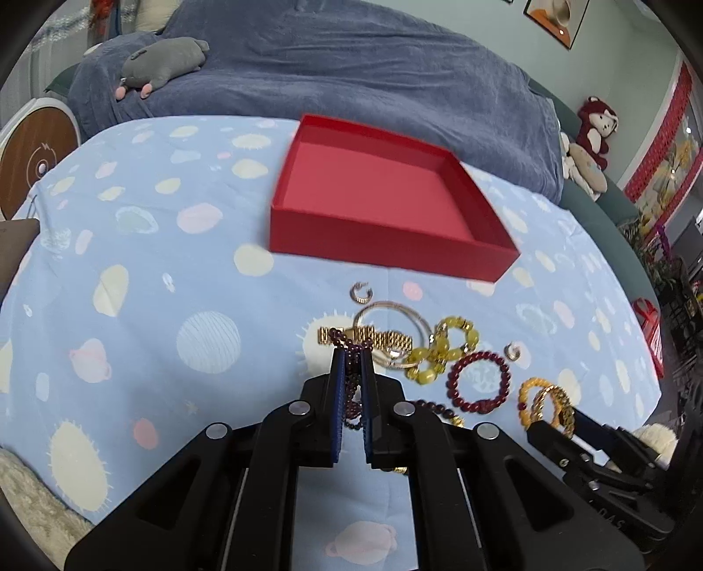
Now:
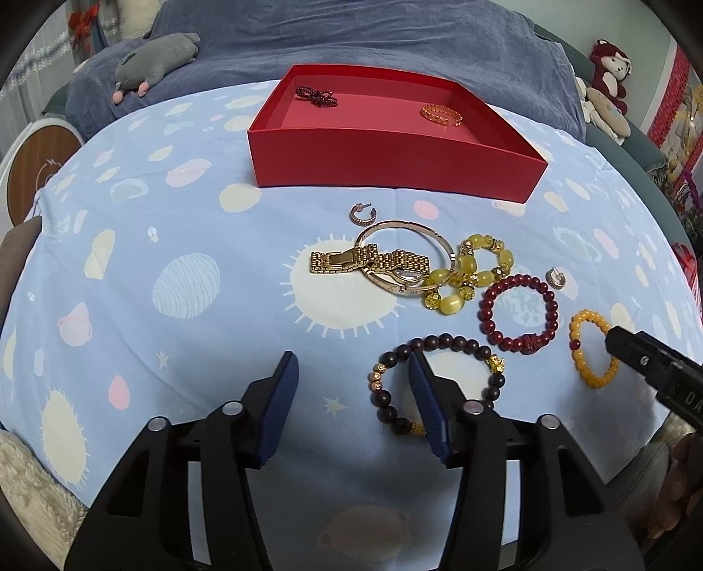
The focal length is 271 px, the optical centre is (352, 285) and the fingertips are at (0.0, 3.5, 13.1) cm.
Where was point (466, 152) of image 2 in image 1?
[450, 245]
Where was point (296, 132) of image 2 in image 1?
[312, 217]
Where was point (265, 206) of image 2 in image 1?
[277, 274]
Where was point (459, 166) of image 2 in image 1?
[444, 255]
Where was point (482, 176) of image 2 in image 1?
[461, 262]
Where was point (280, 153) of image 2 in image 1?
[295, 229]
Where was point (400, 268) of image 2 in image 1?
[389, 346]
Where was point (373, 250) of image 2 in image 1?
[370, 330]
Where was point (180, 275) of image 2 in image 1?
[202, 332]
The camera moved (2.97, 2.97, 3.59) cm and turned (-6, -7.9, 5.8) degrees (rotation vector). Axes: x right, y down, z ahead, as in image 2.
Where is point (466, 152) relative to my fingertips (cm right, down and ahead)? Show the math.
In image 1: (450, 245)
Lens distortion: too large to triangulate
Depth ≈ 16.9 cm
Right of the camera ≈ 8.4 cm
Down from the camera ≈ -9.8 cm
From the fingertips = (right, down, depth) − fingertips = (8.4, -9.8, 16.9) − (0.0, 3.5, 13.1) = (8.4, -13.3, 3.8) cm
Between the fingers? no
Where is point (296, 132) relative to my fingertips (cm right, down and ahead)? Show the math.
In image 1: (312, 217)
Lens distortion: too large to triangulate
Depth ≈ 15.4 cm
Right of the camera ≈ -3.6 cm
Down from the camera ≈ -9.9 cm
From the fingertips = (right, down, depth) − fingertips = (-3.6, -9.9, 15.4) − (0.0, 3.5, 13.1) = (-3.6, -13.4, 2.3) cm
Between the fingers? no
